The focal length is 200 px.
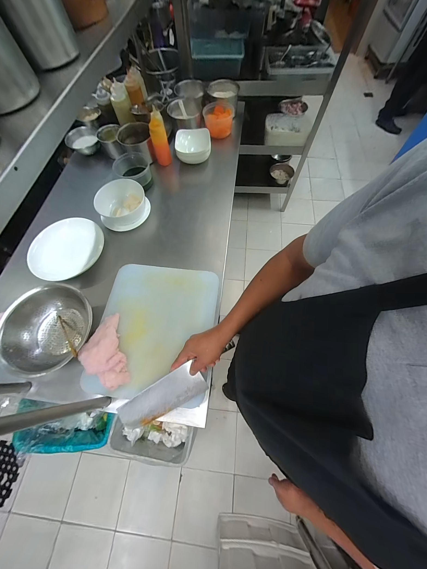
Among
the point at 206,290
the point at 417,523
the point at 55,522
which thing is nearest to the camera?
the point at 417,523

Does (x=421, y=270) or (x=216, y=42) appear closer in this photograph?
(x=421, y=270)

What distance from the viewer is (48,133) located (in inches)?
38.97

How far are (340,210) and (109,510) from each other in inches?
66.26

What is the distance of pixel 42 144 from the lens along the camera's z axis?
1.016 meters

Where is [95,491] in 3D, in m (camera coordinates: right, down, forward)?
(-0.648, 1.135, 1.105)

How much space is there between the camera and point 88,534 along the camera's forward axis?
1.045 meters

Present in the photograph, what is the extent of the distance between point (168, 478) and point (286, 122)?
241.1cm

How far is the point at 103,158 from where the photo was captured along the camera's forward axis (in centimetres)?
99.8

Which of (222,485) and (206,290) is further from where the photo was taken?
(222,485)

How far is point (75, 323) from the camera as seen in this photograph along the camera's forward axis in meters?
0.616

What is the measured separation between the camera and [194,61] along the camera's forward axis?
1029mm

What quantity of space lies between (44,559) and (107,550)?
31.7cm

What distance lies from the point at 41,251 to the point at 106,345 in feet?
1.320

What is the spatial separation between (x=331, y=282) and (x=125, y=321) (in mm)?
569

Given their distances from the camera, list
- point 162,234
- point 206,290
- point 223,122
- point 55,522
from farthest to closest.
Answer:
point 55,522 → point 223,122 → point 162,234 → point 206,290

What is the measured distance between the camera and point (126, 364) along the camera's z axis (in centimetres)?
54.9

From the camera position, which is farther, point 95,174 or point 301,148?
point 301,148

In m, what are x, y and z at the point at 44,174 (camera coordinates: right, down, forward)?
(-0.933, -0.609, 1.113)

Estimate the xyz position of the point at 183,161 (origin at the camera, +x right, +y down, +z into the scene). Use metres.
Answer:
(-0.134, -0.549, 0.897)

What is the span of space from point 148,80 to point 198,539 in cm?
243.1

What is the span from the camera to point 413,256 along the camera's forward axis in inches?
6.16

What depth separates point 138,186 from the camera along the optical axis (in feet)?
2.596
